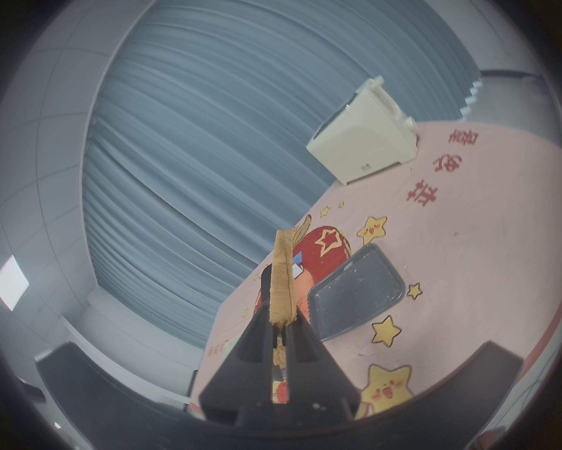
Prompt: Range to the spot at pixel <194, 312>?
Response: ~1.729 m

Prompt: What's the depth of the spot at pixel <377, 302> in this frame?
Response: ~0.162 m

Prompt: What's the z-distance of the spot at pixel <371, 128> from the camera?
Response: ~0.230 m

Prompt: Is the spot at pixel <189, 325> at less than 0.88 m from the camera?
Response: no

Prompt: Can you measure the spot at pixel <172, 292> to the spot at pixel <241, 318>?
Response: ~1.717 m

